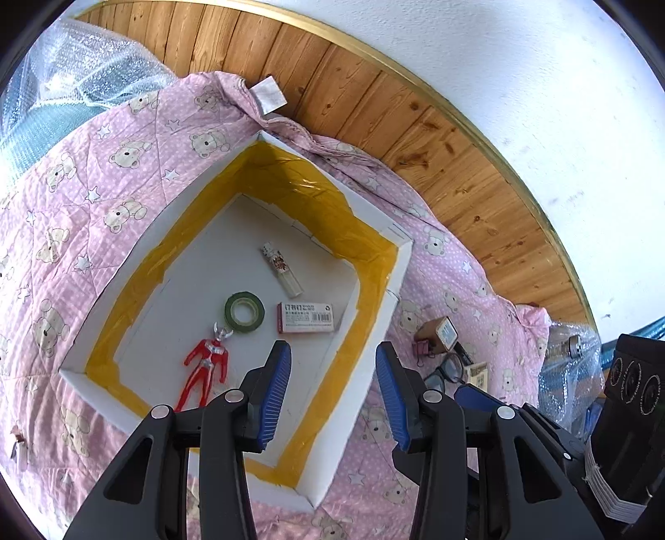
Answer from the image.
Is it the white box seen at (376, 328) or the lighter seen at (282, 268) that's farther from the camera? lighter
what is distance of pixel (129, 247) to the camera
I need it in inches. 9.3
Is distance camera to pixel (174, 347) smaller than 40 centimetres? yes
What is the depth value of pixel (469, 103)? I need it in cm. 27.4
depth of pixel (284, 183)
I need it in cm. 29.2
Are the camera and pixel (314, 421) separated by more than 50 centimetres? no
